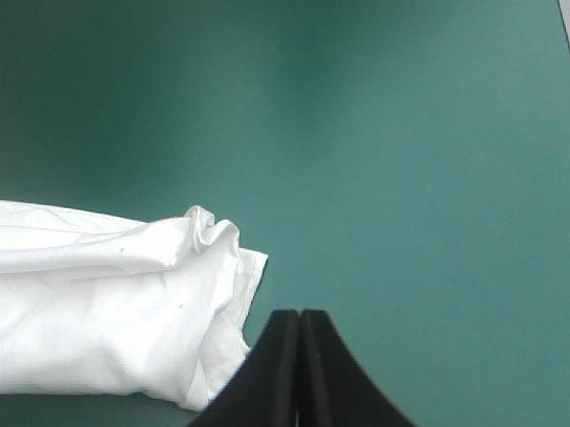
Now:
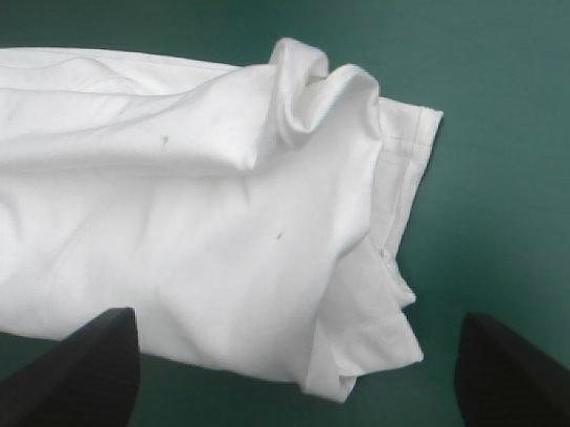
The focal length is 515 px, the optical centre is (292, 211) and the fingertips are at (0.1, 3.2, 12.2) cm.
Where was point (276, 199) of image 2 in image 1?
[181, 285]
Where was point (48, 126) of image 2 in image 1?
[15, 247]
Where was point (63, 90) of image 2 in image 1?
[29, 226]
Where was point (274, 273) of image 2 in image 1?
[174, 328]
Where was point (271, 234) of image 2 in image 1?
[176, 305]
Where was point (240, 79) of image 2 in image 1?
[166, 223]
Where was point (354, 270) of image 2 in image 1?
[218, 332]
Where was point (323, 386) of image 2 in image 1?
[197, 398]
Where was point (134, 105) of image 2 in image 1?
[87, 236]
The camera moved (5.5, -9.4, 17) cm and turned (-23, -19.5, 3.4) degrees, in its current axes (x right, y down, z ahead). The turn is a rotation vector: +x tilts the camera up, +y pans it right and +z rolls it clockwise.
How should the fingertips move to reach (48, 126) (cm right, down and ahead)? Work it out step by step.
Match in image 1: (15, 247)
Lens distortion: small
With the camera's turn undone = (15, 247) rotated by (23, 19.5, -3.4) degrees = (203, 51)
Parallax in x = 203 − 48 = 155 px
Pixels from centre = 203 − 292 = -89 px
Depth = (focal length × move right − pixels from centre × move ahead) / parallax = (515 × 5.5 − (-89) × 17) / 155 = (2832.5 − (-1513)) / 155 = 4345.5 / 155 = 28.0 cm
Right of the camera ≈ -13.1 cm
Down from the camera ≈ -4.6 cm
From the fingertips = (right, down, depth) − fingertips = (-13.1, -4.6, 28.0) − (0.1, 3.2, 12.2) = (-13.2, -7.8, 15.8) cm
If I closed now, would that point be between the fingertips? no
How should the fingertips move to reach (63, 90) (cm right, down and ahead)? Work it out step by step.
Match in image 1: (29, 226)
Lens distortion: small
With the camera's turn undone = (29, 226) rotated by (23, 19.5, -3.4) degrees = (211, 28)
Parallax in x = 211 − 63 = 148 px
Pixels from centre = 211 − 292 = -81 px
Depth = (focal length × move right − pixels from centre × move ahead) / parallax = (515 × 5.5 − (-81) × 17) / 148 = (2832.5 − (-1377)) / 148 = 4209.5 / 148 = 28.4 cm
Right of the camera = (x − centre x) × depth / focal length = (63 − 292) × 28.4 / 515 = -12.6 cm
Down from the camera = (y − centre y) × depth / focal length = (90 − 211) × 28.4 / 515 = -6.7 cm
From the fingertips = (right, down, depth) − fingertips = (-12.6, -6.7, 28.4) − (0.1, 3.2, 12.2) = (-12.7, -9.9, 16.2) cm
If I closed now, would that point be between the fingertips? no
